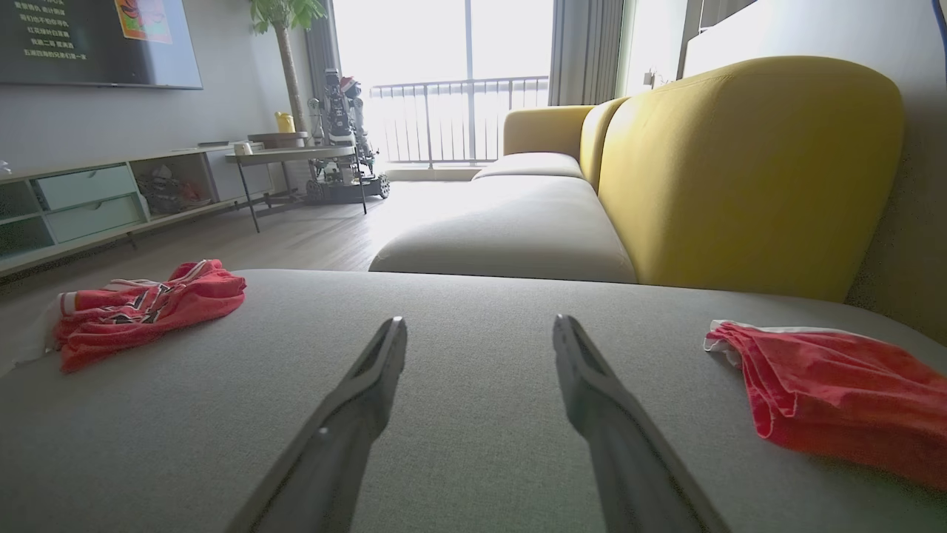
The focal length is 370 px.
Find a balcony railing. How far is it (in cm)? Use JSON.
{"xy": [458, 112], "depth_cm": 365.4}
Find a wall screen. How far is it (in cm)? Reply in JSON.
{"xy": [96, 41], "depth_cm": 180.5}
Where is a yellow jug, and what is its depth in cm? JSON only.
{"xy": [285, 122], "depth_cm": 281.8}
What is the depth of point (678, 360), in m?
0.338
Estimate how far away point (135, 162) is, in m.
1.966
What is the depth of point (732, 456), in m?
0.245
